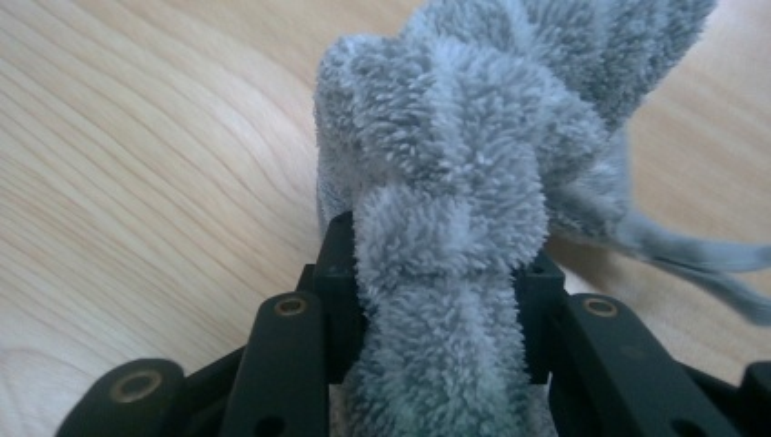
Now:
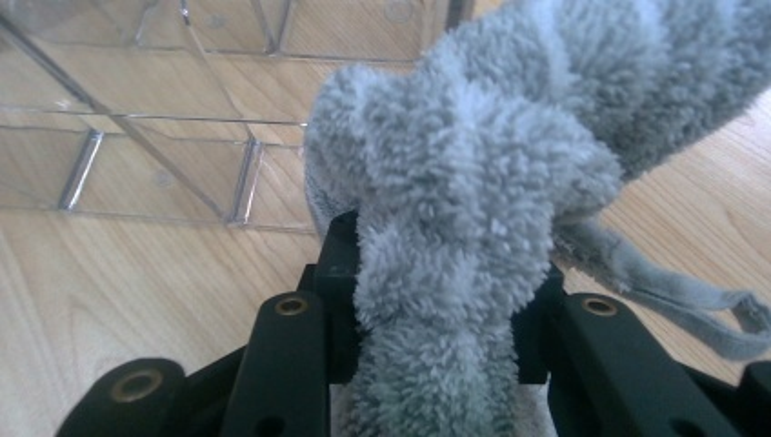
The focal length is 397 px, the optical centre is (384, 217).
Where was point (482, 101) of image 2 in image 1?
moved
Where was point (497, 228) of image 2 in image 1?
moved
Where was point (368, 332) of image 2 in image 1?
moved
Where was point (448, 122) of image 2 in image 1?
moved
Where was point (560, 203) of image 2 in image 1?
moved
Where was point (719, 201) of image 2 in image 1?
out of view
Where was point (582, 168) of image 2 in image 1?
moved
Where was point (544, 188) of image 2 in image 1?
moved
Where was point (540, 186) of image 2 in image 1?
moved
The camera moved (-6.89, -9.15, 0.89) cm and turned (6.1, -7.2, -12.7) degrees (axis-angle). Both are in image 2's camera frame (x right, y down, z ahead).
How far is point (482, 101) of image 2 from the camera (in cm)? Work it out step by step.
In image 1: it moved, so can't triangulate
Depth by eye ≈ 7.1 cm
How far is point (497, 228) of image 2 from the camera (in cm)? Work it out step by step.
In image 1: it moved, so can't triangulate
Depth by eye ≈ 6.8 cm
